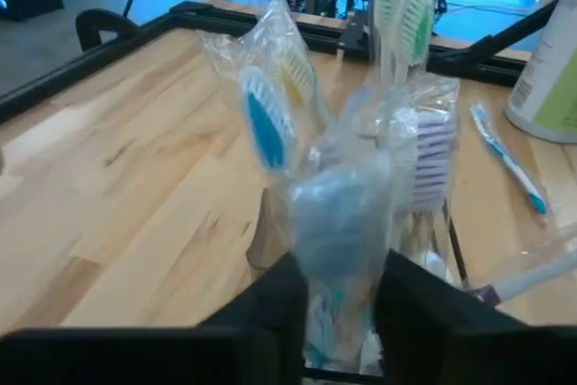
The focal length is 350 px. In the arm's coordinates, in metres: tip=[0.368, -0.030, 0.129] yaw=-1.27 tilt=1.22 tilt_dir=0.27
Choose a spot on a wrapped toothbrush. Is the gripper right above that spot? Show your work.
Wrapped toothbrush: pixel (333, 229)
Spot straight below the gripper: below the picture
Offset right in the picture ≈ -0.007 m
Offset up in the picture ≈ -0.015 m (measured parallel to the ground, though from here the point appears above the landing spot)
Picture right, in the arm's axes = (cos(yaw), sin(yaw)) = (cos(-1.27), sin(-1.27)) = (0.296, -0.955)
Picture up, in the arm's axes = (-sin(yaw), cos(yaw)) = (0.955, 0.296)
Move = offset right × picture right + offset up × picture up = -0.007 × (0.296, -0.955) + (-0.015) × (0.955, 0.296) = (-0.016, 0.002) m
Target = tip + move = (0.368, -0.030) + (-0.016, 0.002) = (0.352, -0.028) m
Distance to move = √((-0.016)² + 0.002²) = 0.016 m
Lined up (within 0.02 m)? 0.016 < 0.02, so yes
